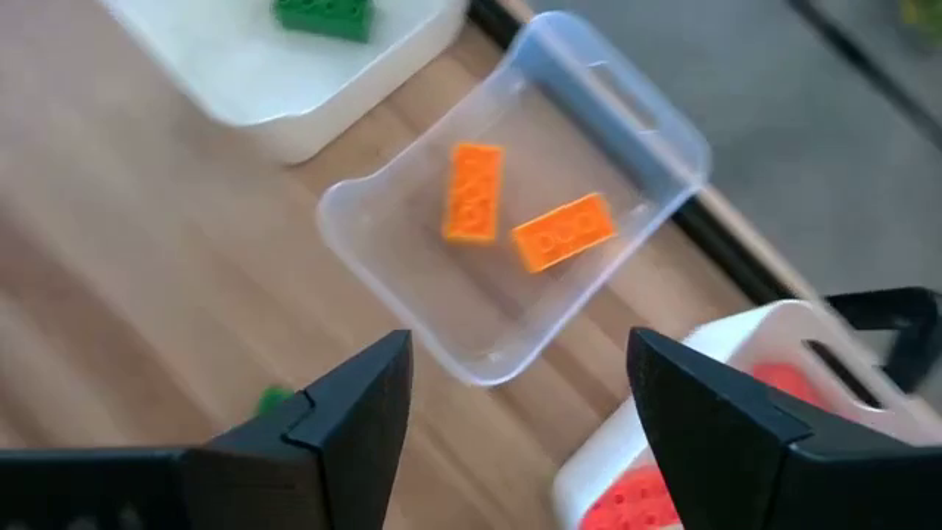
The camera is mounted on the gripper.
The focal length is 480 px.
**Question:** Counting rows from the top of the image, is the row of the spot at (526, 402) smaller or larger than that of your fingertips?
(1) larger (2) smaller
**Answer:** (1)

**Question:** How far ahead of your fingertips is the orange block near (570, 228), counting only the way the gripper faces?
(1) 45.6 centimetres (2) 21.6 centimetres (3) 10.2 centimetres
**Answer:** (2)

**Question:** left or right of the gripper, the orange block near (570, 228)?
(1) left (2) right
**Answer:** (2)

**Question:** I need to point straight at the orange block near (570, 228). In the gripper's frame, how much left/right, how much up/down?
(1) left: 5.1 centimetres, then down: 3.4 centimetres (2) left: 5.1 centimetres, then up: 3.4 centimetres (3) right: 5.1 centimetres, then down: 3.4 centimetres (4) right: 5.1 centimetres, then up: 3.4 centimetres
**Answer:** (3)

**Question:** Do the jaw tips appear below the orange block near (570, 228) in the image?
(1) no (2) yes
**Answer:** (2)

